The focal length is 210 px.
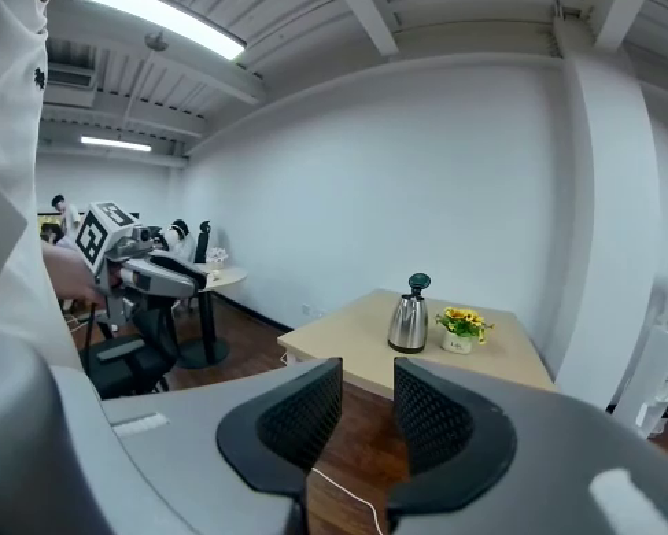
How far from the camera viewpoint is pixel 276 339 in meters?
2.279

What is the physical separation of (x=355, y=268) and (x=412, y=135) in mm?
1154

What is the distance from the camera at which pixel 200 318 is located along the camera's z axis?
1.632 meters

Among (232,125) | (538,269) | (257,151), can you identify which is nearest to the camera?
(538,269)

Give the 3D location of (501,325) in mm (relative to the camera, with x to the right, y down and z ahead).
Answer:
(899, 331, 890)

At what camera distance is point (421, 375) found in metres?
0.082

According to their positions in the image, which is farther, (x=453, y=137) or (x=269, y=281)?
(x=269, y=281)

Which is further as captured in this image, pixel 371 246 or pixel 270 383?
pixel 371 246

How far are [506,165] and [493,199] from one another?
25.1 cm

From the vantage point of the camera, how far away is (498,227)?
1057mm

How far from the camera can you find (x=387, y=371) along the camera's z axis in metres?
0.620

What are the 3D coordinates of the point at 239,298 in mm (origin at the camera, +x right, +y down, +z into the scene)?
(-1408, 457, 2992)

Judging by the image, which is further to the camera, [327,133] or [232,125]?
[232,125]

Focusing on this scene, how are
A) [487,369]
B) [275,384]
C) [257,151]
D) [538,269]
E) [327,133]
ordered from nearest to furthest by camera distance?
1. [275,384]
2. [487,369]
3. [538,269]
4. [327,133]
5. [257,151]

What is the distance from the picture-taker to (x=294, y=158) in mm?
2015

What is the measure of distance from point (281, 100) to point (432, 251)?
2.304 meters

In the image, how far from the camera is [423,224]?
1360 millimetres

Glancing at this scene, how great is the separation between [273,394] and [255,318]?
2.971 metres

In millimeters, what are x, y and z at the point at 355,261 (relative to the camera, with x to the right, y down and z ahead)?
(184, -52, 1738)

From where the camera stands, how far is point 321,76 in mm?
1612

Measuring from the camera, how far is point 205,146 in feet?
11.090

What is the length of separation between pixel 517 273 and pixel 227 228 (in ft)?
11.401

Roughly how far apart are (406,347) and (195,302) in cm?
349.6
